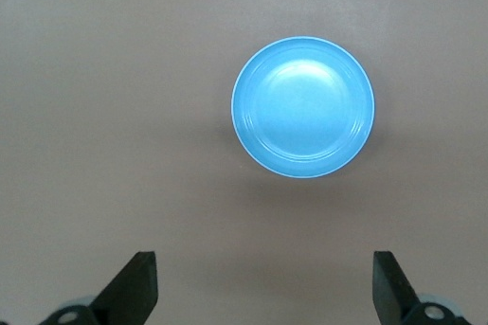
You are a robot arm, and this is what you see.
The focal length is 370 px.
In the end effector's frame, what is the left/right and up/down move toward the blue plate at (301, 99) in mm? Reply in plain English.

Lining up the fingers on the blue plate at (301, 99) means moving them 28mm to the right and 60mm up.

